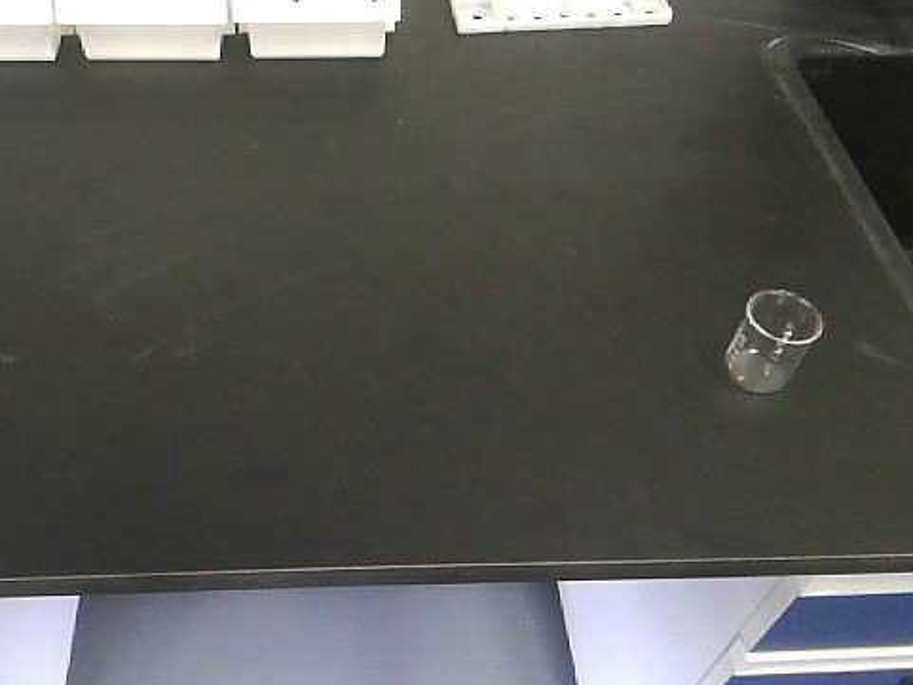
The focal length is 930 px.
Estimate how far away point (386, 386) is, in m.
0.66
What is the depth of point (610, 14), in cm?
96.3
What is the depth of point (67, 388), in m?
0.65
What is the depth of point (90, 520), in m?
0.58
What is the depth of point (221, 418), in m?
0.64
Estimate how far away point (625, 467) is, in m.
0.61
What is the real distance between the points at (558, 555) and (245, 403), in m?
0.23
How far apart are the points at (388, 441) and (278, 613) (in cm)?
82.1
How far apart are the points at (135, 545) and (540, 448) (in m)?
0.27
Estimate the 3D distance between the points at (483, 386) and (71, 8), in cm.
52.8
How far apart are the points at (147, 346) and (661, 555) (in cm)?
37.6
